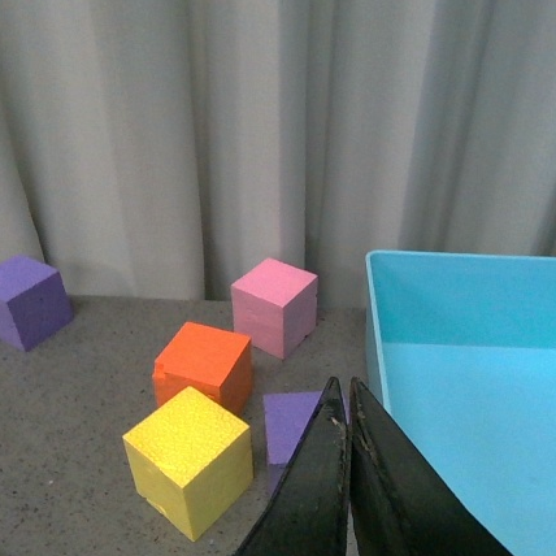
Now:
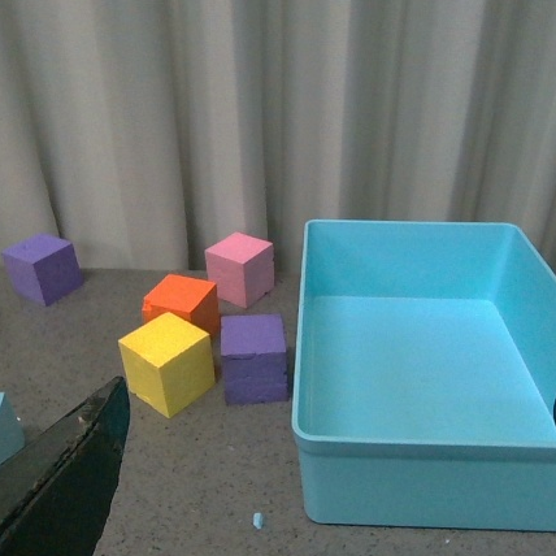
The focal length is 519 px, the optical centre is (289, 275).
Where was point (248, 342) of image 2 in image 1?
hidden
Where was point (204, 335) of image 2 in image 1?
[243, 429]
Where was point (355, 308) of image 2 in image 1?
[422, 361]
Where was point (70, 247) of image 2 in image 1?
[56, 276]
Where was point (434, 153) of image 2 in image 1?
[523, 162]
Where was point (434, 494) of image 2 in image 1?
out of view
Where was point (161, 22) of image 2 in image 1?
out of view
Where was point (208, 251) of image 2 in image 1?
[236, 285]
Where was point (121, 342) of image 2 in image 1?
[127, 439]
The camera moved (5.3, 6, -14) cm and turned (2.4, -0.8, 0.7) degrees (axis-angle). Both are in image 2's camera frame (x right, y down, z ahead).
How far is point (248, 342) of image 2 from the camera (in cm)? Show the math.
Same point in image 1: hidden, so can't triangulate
Depth by eye ≈ 46.6 cm
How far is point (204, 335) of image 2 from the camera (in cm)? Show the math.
Same point in image 1: (243, 429)
Lens distortion: small
Corrected for the turn = (243, 429) rotated by (-2.4, 0.8, -0.7) degrees = (252, 453)
Disparity in y = 453 - 335 = 118 px
Pixels from centre = 453 - 275 = 178 px
Depth = (focal length × move down - pixels from centre × move ahead) / disparity = (519 × 6 - 178 × (-14)) / 118 = (3114 - (-2492)) / 118 = 5606 / 118 = 47.5 cm
